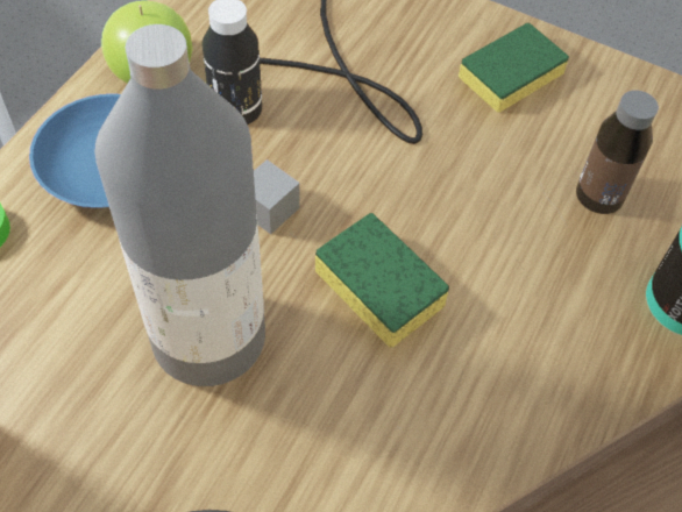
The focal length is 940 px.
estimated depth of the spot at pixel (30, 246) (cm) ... 77.5
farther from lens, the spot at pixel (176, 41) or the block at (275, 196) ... block at (275, 196)
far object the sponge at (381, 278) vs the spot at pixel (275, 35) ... spot at pixel (275, 35)
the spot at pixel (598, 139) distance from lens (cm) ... 75.6
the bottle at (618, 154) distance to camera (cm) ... 74.3
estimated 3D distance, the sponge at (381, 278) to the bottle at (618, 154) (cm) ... 21.7
